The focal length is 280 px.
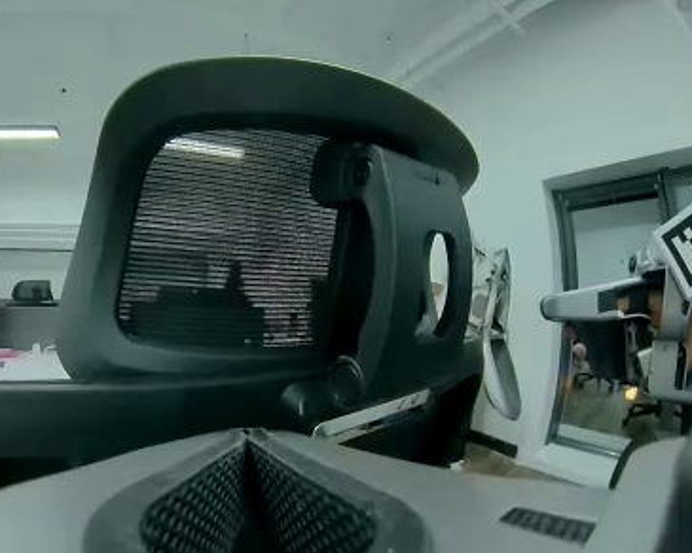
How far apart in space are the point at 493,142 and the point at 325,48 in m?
1.819

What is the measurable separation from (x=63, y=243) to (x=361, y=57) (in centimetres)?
446.5

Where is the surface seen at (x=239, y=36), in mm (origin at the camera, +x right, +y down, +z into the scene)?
(-814, -2308, 2160)

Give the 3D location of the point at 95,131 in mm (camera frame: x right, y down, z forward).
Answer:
(-3174, -2095, 2647)

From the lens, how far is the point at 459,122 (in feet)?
7.560

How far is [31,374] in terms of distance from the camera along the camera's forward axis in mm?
593

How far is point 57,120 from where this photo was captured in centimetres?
215.8

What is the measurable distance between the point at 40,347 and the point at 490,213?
295.5 cm

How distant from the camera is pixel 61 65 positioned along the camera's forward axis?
1566mm

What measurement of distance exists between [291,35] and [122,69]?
5.818 feet

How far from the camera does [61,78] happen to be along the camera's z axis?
5.574 ft

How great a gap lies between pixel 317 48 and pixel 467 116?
1561 mm

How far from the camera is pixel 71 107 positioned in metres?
2.100

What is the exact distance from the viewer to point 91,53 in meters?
1.652

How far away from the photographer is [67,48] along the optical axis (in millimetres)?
1442

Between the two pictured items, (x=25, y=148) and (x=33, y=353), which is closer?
(x=33, y=353)

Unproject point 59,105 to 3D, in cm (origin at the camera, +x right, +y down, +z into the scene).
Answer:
(-315.7, -220.3, 198.9)

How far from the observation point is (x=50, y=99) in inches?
72.46

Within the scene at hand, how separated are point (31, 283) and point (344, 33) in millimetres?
3521
